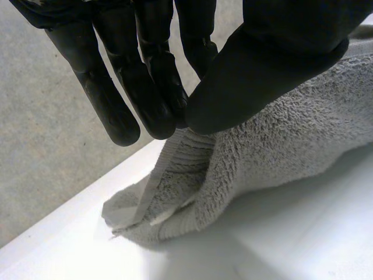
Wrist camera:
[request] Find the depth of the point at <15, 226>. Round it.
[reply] Approximately 56 cm.
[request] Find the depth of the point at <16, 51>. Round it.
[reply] Approximately 52 cm.
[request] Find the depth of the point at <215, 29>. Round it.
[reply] Approximately 74 cm.
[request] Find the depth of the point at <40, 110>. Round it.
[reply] Approximately 56 cm.
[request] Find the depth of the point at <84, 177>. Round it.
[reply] Approximately 62 cm.
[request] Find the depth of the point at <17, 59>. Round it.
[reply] Approximately 52 cm.
